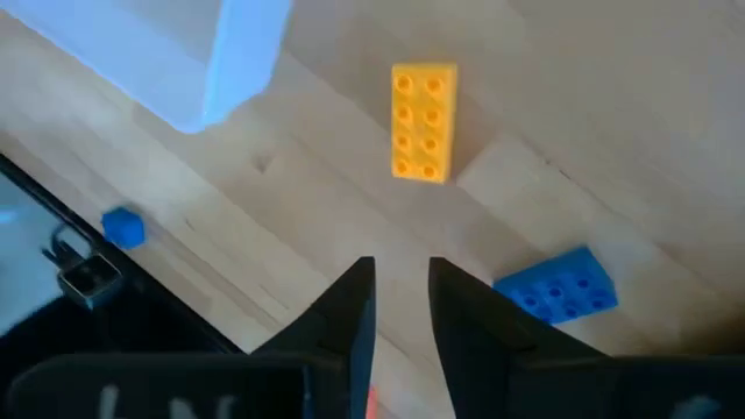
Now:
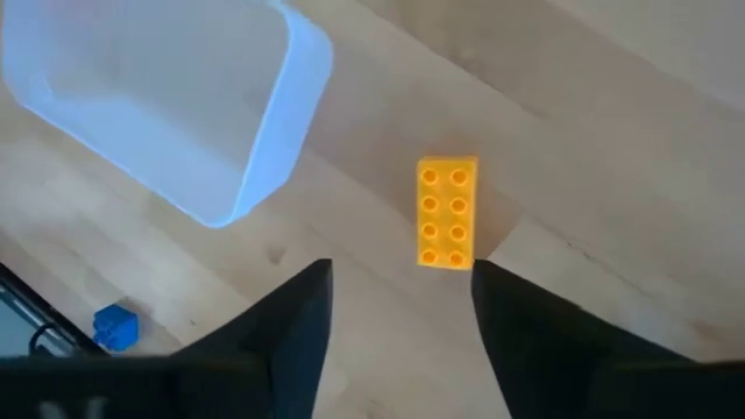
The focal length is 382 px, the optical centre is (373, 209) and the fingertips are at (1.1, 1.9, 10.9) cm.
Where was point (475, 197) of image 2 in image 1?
[451, 107]
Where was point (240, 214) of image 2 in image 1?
[213, 119]
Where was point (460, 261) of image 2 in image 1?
[432, 173]
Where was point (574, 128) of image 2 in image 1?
[558, 32]
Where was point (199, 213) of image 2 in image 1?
[170, 117]
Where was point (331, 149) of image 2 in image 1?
[309, 54]
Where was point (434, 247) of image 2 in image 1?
[407, 158]
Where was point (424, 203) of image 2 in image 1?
[398, 112]
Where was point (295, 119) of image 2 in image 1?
[265, 19]
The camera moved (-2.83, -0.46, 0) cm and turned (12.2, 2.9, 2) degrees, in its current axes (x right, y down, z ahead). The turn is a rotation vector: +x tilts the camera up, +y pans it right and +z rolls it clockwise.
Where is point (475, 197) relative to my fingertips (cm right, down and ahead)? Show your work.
Match in image 1: (451, 107)
Lens distortion: small
Without the rotation = (451, 107) rotated by (-12.2, -2.9, -2) degrees = (427, 189)
Shift in x = 427 - 475 = -48 px
Pixels from centre = 427 - 373 = 54 px
Depth = (focal length · move right - pixels from centre · move ahead) / shift = (382 · (-2.83) - 54 · 0) / (-48) = (-1081.06 - 0) / (-48) = -1081.06 / (-48) = 22.5 cm
Right of the camera = (x - centre x) · depth / focal length = (475 - 373) · 22.5 / 382 = 6.0 cm
Down from the camera = (y - centre y) · depth / focal length = (197 - 209) · 22.5 / 382 = -0.7 cm
Offset = (right, down, depth) - fingertips = (6.0, -0.7, 22.5) - (1.1, 1.9, 10.9) = (4.9, -2.6, 11.6) cm
Between the fingers? no
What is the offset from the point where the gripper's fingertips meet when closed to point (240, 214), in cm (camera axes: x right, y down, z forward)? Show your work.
Match in image 1: (213, 119)
Lens distortion: small
Without the rotation = (213, 119) rotated by (-12.2, -2.9, -2) degrees = (193, 207)
Shift in x = 193 - 240 = -47 px
Pixels from centre = 193 - 373 = -180 px
Depth = (focal length · move right - pixels from centre · move ahead) / shift = (382 · (-2.83) - (-180) · 0) / (-47) = (-1081.06 - 0) / (-47) = -1081.06 / (-47) = 23.0 cm
Right of the camera = (x - centre x) · depth / focal length = (240 - 373) · 23.0 / 382 = -8.0 cm
Down from the camera = (y - centre y) · depth / focal length = (214 - 209) · 23.0 / 382 = 0.3 cm
Offset = (right, down, depth) - fingertips = (-8.0, 0.3, 23.0) - (1.1, 1.9, 10.9) = (-9.1, -1.6, 12.1) cm
Between the fingers? no
